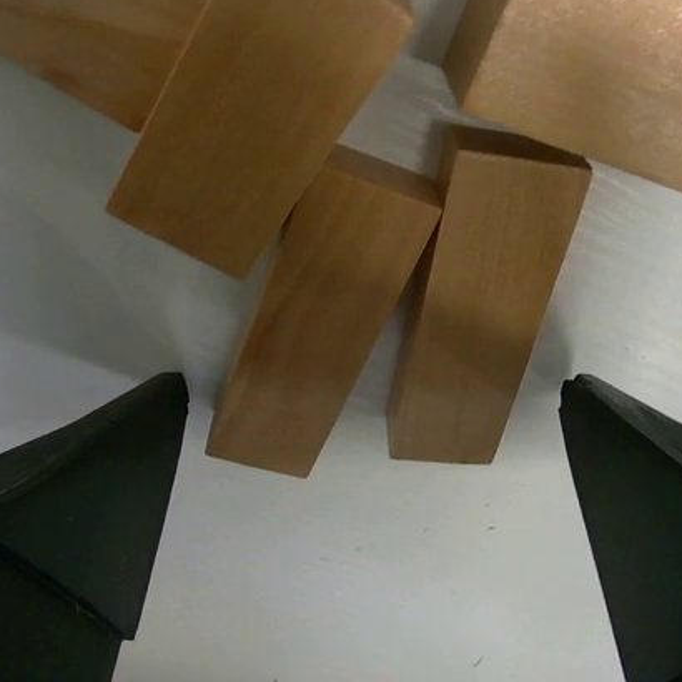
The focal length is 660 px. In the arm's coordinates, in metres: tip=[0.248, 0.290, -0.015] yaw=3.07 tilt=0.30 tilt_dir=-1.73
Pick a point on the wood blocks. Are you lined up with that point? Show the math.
Wood blocks: pixel (325, 316)
Going straight down, the gripper lands at: (372, 374)
Gap right in the image ≈ -0.009 m
Gap up in the image ≈ 0.024 m
Image right, in the arm's axes = (cos(yaw), sin(yaw)) = (cos(3.07), sin(3.07)) = (-0.997, 0.072)
Image up, in the arm's axes = (-sin(yaw), cos(yaw)) = (-0.072, -0.997)
Move = gap right × image right + gap up × image up = -0.009 × (-0.997, 0.072) + 0.024 × (-0.072, -0.997) = (0.007, -0.025) m
Target = tip + move = (0.248, 0.290) + (0.007, -0.025) = (0.255, 0.265) m
Distance to move = √(0.007² + (-0.025)²) = 0.026 m
Lined up (within 0.02 m)? 0.026 ≥ 0.02, so no
